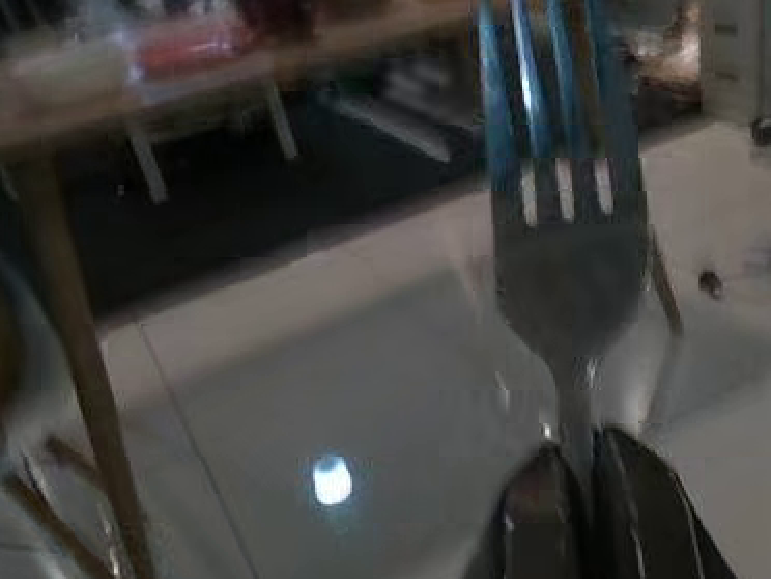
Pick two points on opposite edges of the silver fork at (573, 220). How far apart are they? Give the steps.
Actual size ≈ 2.3 cm
Edge pixels: (494, 226), (645, 215)
Size in pixels = √((645 − 494)² + (226 − 215)²) = 151 px
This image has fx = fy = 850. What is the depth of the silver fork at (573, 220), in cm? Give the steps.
Distance from the camera = focal length × actual size ÷ size in pixels = 850 × 2.3 ÷ 151 = 12.9 cm
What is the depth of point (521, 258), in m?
0.127
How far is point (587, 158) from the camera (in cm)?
13.2
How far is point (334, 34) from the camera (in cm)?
110.3
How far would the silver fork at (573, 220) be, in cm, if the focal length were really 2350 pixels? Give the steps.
Distance from the camera = focal length × actual size ÷ size in pixels = 2350 × 2.3 ÷ 151 = 35.8 cm
